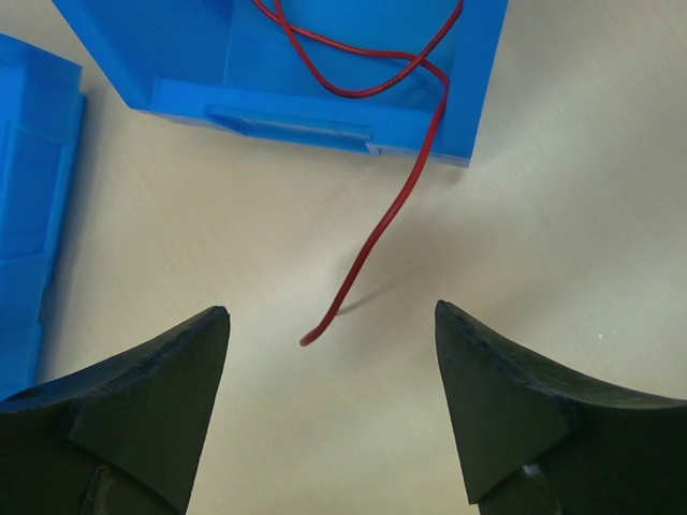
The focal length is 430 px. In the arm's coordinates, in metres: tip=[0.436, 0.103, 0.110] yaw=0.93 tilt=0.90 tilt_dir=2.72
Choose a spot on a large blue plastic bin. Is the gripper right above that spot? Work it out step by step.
Large blue plastic bin: pixel (196, 61)
Going straight down, the gripper lands at: (377, 294)
Error right in the image ~ -0.078 m
Error up in the image ~ 0.119 m
Image right, in the arm's axes = (cos(yaw), sin(yaw)) = (cos(0.93), sin(0.93)) = (0.598, 0.802)
Image up, in the arm's axes = (-sin(yaw), cos(yaw)) = (-0.802, 0.598)
Move = error right * image right + error up * image up = -0.078 * (0.598, 0.802) + 0.119 * (-0.802, 0.598) = (-0.142, 0.009) m
Goal = tip + move = (0.436, 0.103) + (-0.142, 0.009) = (0.294, 0.112) m
Distance to move = sqrt((-0.142)**2 + 0.009**2) = 0.142 m
Lined up (within 0.02 m)? 0.142 >= 0.02, so no
